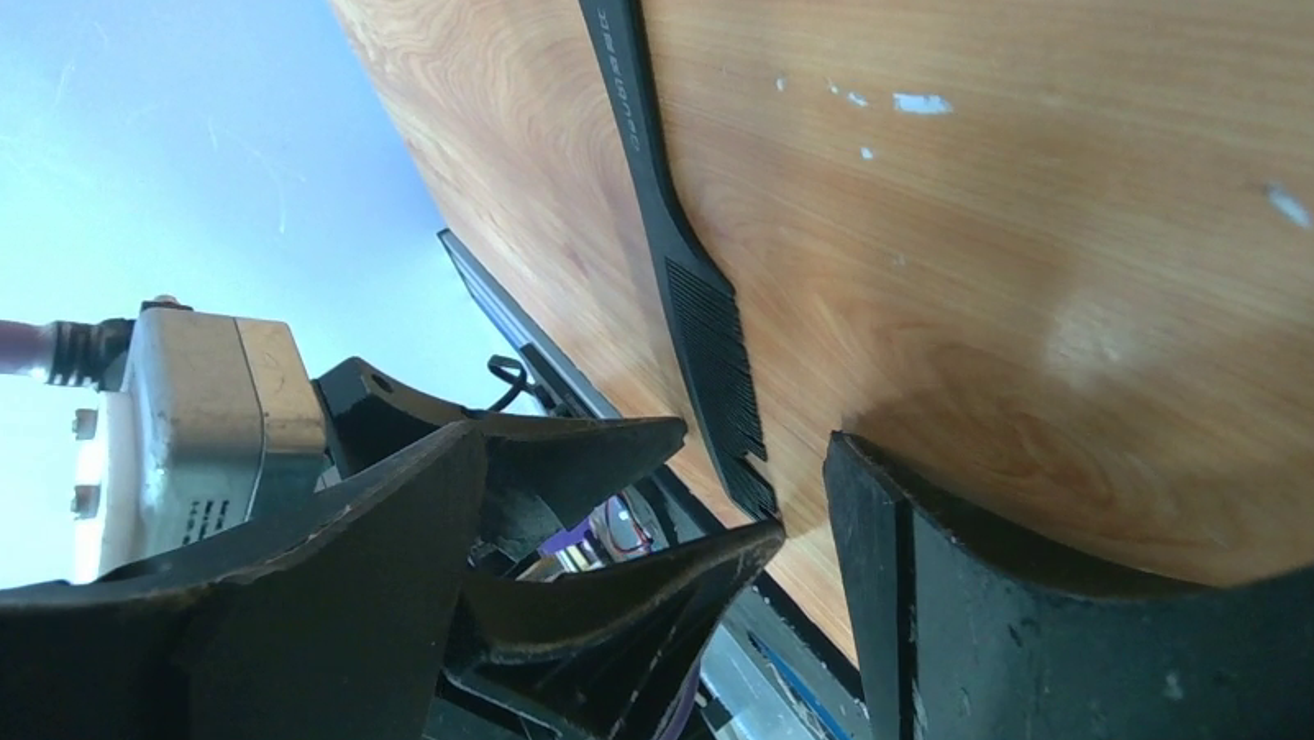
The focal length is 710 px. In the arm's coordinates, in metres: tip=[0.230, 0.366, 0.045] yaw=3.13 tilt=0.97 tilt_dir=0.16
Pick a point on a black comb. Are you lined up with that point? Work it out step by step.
Black comb: pixel (696, 296)
Where the gripper would land if lowered straight down: (777, 360)
Error right in the picture ≈ -0.029 m
Error up in the picture ≈ -0.005 m (measured in the arm's xy plane; from this camera angle, the point appears above the landing spot)
Picture right, in the arm's axes = (cos(yaw), sin(yaw)) = (cos(3.13), sin(3.13)) = (-1.000, 0.012)
Picture up, in the arm's axes = (-sin(yaw), cos(yaw)) = (-0.012, -1.000)
Move = error right × picture right + error up × picture up = -0.029 × (-1.000, 0.012) + (-0.005) × (-0.012, -1.000) = (0.029, 0.005) m
New position = tip + move = (0.230, 0.366) + (0.029, 0.005) = (0.259, 0.371) m
Distance to move = √(0.029² + 0.005²) = 0.029 m
Lined up (within 0.02 m)? 0.029 ≥ 0.02, so no
